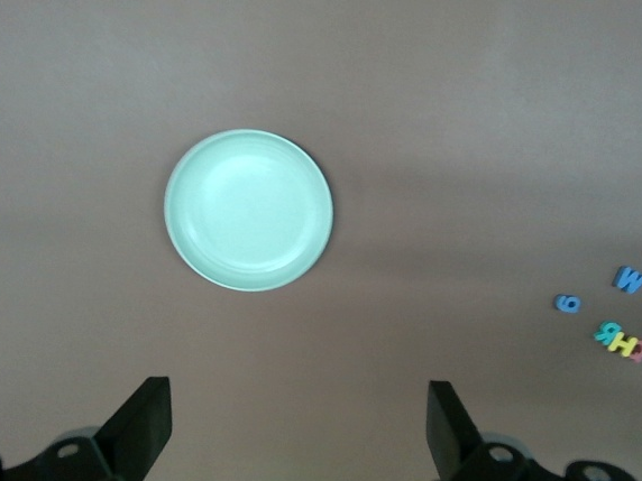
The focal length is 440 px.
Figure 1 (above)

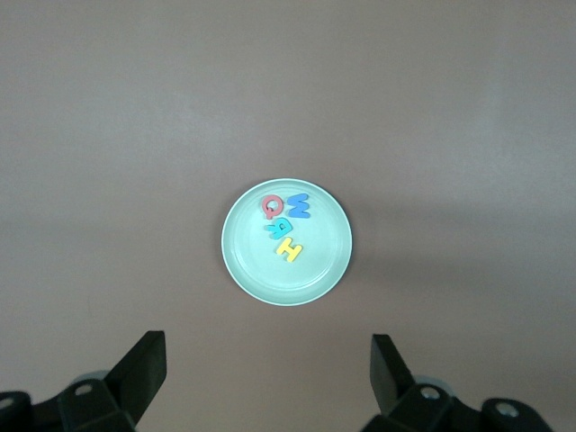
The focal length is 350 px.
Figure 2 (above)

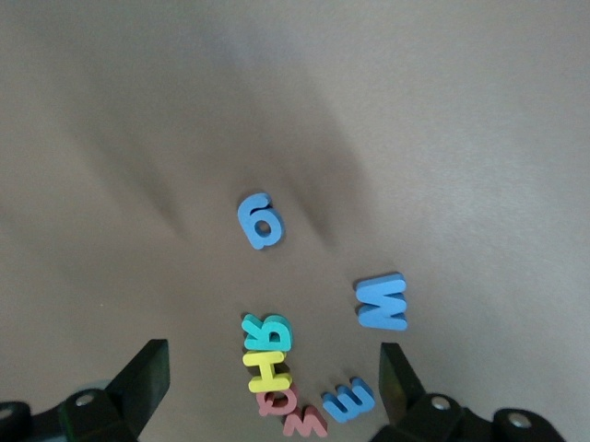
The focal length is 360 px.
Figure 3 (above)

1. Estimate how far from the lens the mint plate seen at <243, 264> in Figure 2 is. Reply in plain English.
From where the picture was taken, the mint plate seen at <243, 264> in Figure 2 is about 21.9 inches away.
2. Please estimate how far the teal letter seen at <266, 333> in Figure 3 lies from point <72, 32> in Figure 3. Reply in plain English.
The Euclidean distance from the teal letter seen at <266, 333> in Figure 3 to point <72, 32> in Figure 3 measures 8.7 inches.
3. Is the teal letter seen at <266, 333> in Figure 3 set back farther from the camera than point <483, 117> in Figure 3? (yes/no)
Yes.
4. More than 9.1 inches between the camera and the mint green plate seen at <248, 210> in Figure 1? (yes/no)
Yes.
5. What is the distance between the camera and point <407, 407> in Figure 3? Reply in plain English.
The distance from the camera to point <407, 407> in Figure 3 is 4.5 inches.
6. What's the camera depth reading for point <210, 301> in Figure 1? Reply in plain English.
Seen from the camera, point <210, 301> in Figure 1 lies at a depth of 22.9 inches.
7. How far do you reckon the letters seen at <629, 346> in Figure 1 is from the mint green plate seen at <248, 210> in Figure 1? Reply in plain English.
The real-world distance between the letters seen at <629, 346> in Figure 1 and the mint green plate seen at <248, 210> in Figure 1 is approximately 23.4 inches.
